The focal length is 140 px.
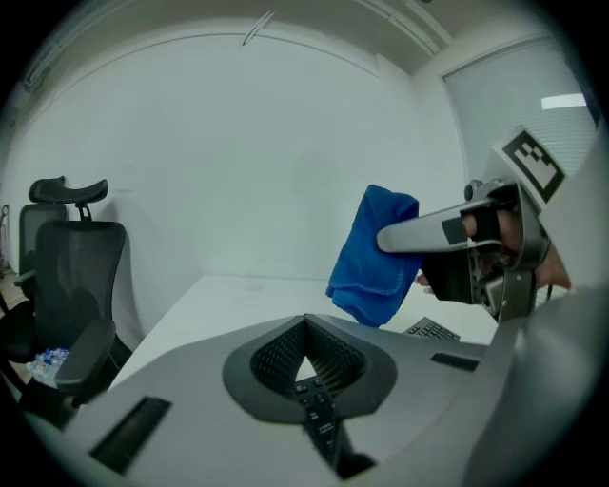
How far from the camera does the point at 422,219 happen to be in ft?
0.305

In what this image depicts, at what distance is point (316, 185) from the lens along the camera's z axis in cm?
57.1

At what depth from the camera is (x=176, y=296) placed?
45.7 centimetres

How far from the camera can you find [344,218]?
2.065ft

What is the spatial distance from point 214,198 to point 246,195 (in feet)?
0.402

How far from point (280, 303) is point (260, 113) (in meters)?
0.719

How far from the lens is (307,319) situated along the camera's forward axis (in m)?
0.096

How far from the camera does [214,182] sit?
0.459 meters

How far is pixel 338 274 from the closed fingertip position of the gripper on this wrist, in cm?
6.6

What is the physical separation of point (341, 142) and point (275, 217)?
46.2 cm

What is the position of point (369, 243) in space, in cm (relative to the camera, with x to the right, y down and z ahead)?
(6.5, 0.0, 13.7)

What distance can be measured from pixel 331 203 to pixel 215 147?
0.519m

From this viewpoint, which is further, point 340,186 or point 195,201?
point 340,186

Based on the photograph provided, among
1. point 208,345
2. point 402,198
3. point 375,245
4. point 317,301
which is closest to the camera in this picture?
point 208,345

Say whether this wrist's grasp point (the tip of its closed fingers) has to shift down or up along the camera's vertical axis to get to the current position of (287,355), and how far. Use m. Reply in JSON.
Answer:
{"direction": "down", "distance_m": 0.019}

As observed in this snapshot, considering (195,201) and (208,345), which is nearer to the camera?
(208,345)

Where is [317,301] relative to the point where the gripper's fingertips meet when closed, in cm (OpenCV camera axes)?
(3.1, 12.7, 32.1)

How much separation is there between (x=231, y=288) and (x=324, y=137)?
0.708 meters

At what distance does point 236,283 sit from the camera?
1.520 ft

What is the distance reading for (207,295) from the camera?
35.5 centimetres

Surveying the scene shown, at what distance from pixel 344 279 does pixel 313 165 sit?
539mm

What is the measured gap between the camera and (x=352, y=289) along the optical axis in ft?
0.492

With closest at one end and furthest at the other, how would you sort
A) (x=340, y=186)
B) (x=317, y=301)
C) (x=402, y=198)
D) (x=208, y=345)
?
(x=208, y=345)
(x=402, y=198)
(x=317, y=301)
(x=340, y=186)

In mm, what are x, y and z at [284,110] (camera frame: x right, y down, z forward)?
(-89, -567, 482)

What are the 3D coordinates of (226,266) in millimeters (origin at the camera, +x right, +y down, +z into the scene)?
(-301, 90, 513)

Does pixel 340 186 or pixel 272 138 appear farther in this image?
pixel 340 186

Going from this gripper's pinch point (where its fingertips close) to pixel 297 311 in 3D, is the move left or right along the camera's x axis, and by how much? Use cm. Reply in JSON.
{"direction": "left", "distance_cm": 2.8}
